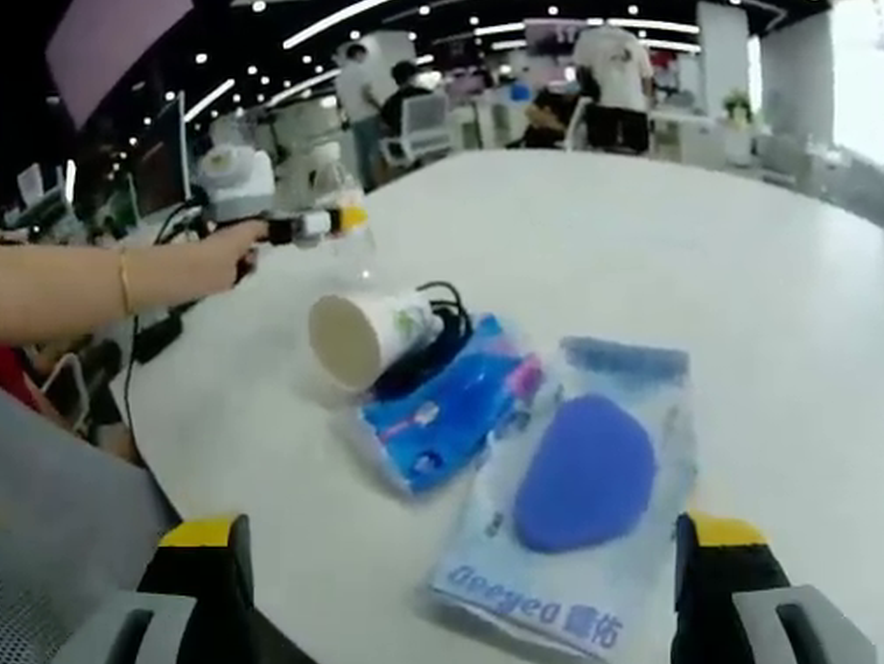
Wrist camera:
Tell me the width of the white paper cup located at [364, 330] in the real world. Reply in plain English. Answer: In reality, the white paper cup located at [364, 330] is 2.2 in wide.
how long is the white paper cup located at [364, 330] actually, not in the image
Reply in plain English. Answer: The object referred to as the white paper cup located at [364, 330] is roughly 3.6 in long.
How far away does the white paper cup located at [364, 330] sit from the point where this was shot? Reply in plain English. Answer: From the lens, the white paper cup located at [364, 330] is about 9.5 in away.
